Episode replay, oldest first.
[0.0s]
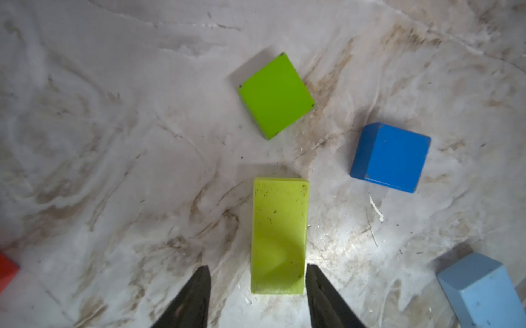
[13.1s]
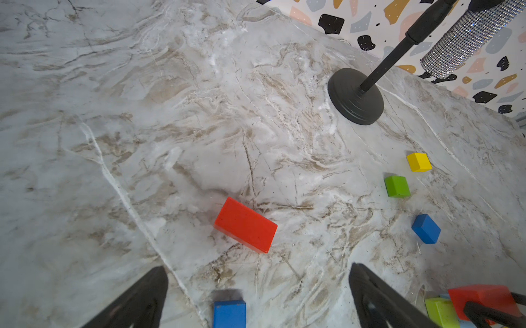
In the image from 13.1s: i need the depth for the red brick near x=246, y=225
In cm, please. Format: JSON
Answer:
{"value_cm": 18.8}
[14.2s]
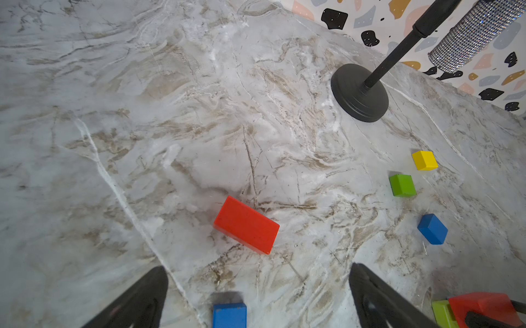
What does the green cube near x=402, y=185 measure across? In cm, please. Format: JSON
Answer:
{"value_cm": 3.4}
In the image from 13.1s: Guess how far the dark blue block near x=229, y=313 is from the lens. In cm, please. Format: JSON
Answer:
{"value_cm": 17.2}
